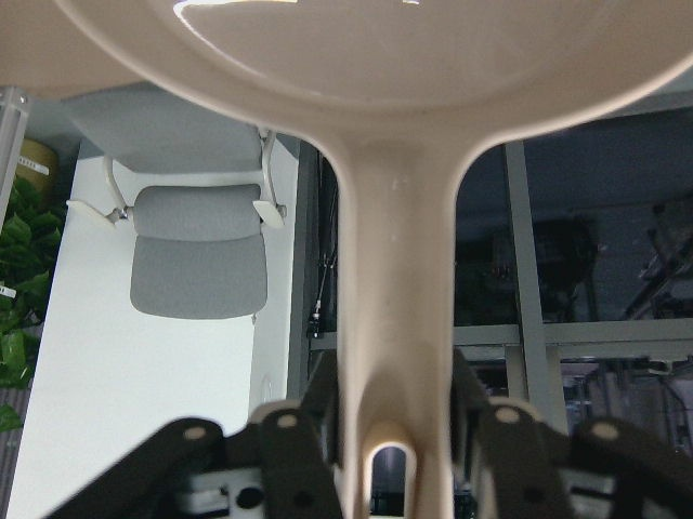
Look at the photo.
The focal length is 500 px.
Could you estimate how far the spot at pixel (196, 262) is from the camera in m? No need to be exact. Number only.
1.5
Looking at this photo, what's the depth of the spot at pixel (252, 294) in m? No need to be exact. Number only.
1.5
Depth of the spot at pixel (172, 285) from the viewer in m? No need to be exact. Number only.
1.5
